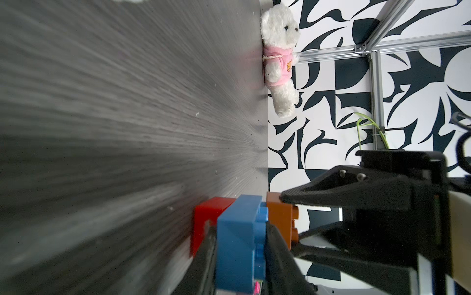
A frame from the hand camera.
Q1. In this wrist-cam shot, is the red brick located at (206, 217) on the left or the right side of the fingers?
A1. Left

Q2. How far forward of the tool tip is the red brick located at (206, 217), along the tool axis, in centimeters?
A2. ~1 cm

